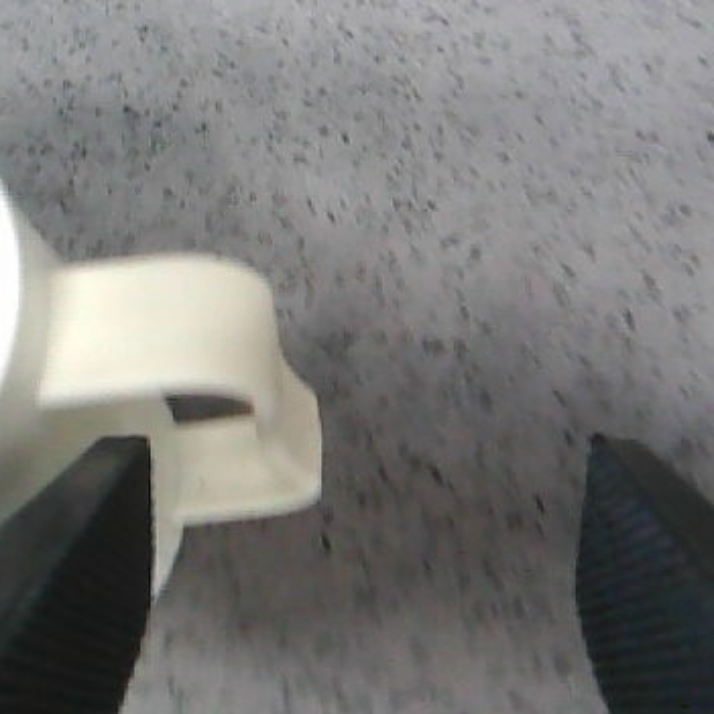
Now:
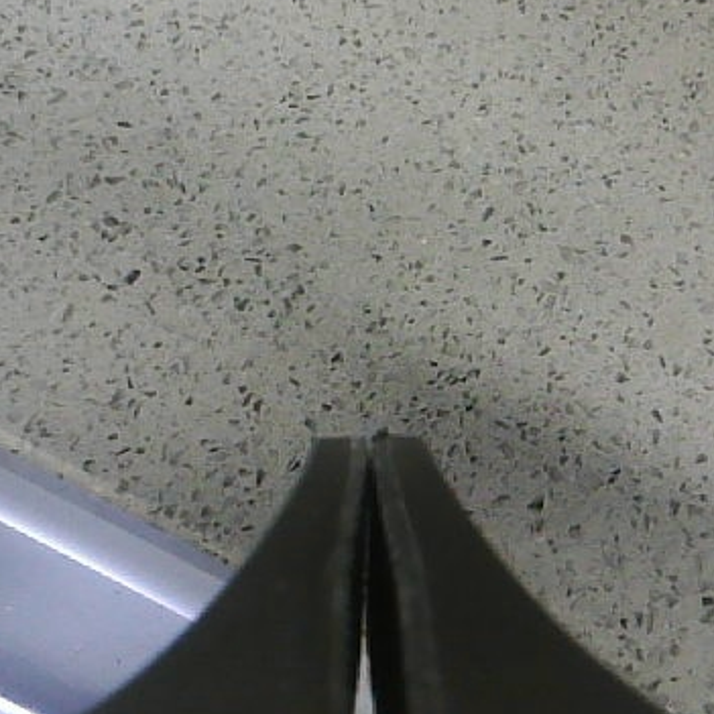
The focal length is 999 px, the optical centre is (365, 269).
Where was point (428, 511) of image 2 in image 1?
on the gripper
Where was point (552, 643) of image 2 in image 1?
on the gripper
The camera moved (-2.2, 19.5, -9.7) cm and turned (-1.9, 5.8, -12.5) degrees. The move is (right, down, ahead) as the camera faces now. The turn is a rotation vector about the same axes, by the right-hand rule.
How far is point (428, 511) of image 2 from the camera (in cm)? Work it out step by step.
Same point in image 1: it moves with the camera, so can't triangulate
Depth ~ 9.3 cm
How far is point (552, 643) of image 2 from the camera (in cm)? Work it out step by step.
Same point in image 1: it moves with the camera, so can't triangulate
Depth ~ 7.3 cm
